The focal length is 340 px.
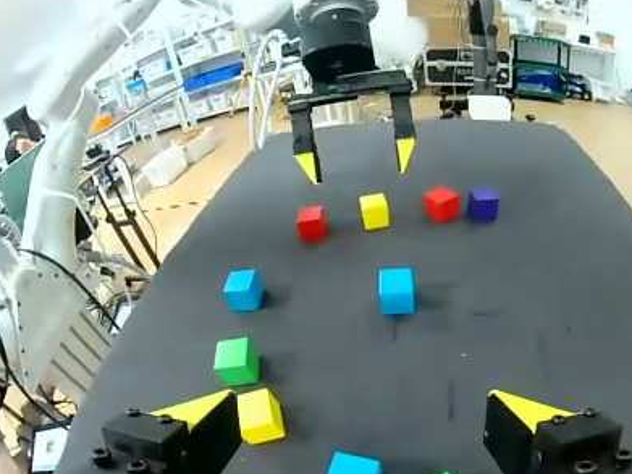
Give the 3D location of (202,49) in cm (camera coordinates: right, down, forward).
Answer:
(-166.5, -262.8, 408.7)

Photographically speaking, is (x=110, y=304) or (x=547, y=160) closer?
(x=547, y=160)

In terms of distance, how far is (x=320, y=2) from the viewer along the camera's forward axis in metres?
0.304

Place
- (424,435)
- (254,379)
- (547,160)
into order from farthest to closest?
(547,160), (254,379), (424,435)

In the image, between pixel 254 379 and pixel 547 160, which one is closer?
pixel 254 379

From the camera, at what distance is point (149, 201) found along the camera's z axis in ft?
9.293

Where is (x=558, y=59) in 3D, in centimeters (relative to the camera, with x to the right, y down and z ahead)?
(300.5, -249.8, 320.4)

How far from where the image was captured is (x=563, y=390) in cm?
19.5

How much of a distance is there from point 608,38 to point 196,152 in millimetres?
5520

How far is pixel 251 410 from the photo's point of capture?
224 millimetres

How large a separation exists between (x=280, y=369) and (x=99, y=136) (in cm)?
310.4

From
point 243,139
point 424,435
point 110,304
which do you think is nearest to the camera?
point 424,435

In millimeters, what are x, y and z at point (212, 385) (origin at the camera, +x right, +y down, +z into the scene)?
(-100, 133, 284)

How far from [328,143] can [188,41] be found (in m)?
4.619

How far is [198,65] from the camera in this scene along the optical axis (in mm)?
4269

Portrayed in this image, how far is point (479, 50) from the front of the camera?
2.119 m

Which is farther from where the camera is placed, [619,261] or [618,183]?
[618,183]

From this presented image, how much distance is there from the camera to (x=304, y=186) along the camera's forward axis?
1.770 feet

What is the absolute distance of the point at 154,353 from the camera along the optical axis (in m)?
0.331

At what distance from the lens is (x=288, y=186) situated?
554mm

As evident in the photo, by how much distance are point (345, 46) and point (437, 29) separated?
3.868 metres

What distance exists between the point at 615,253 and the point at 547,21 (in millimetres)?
4846

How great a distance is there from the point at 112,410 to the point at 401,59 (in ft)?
14.429
